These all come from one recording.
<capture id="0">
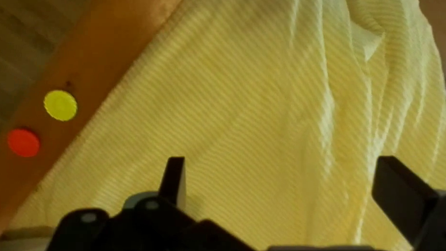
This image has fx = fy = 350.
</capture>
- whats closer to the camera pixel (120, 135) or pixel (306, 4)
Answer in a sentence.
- Pixel (306, 4) is closer to the camera.
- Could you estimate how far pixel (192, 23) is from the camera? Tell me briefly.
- 43.5 centimeters.
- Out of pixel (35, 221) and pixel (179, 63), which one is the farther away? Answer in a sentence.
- Pixel (35, 221) is farther.
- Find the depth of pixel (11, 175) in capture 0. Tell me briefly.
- Looks like 40.7 centimeters.
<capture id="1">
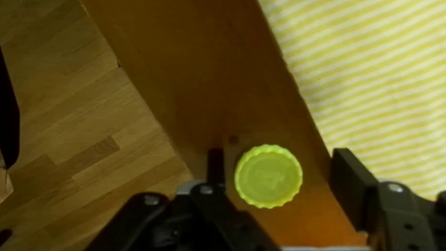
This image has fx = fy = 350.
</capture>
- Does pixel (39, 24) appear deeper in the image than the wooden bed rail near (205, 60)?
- yep
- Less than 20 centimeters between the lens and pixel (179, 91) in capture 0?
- nope
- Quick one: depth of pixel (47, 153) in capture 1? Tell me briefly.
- 115.1 centimeters or so.
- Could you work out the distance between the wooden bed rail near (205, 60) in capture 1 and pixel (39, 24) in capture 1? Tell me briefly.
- Best guess: 101.9 centimeters.
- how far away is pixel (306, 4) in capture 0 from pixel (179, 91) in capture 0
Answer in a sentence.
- The distance is about 19.3 centimeters.
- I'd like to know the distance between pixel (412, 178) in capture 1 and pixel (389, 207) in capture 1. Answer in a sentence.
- I get 21.2 centimeters.
